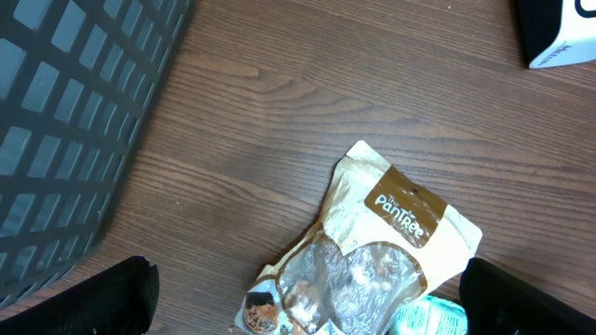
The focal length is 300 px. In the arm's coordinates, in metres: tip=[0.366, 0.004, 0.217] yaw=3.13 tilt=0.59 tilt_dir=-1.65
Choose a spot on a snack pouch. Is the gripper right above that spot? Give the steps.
Snack pouch: pixel (389, 241)
Going straight down, the gripper lands at: (287, 228)
Gap right in the image ≈ 0.096 m
Gap up in the image ≈ -0.010 m
Image right, in the arm's axes = (cos(yaw), sin(yaw)) = (cos(3.13), sin(3.13)) = (-1.000, 0.012)
Image up, in the arm's axes = (-sin(yaw), cos(yaw)) = (-0.012, -1.000)
Move = gap right × image right + gap up × image up = 0.096 × (-1.000, 0.012) + (-0.010) × (-0.012, -1.000) = (-0.096, 0.011) m
Goal = tip + move = (0.366, 0.004) + (-0.096, 0.011) = (0.270, 0.015) m
Distance to move = √((-0.096)² + 0.011²) = 0.097 m
Lined up (within 0.02 m)? 0.097 ≥ 0.02, so no
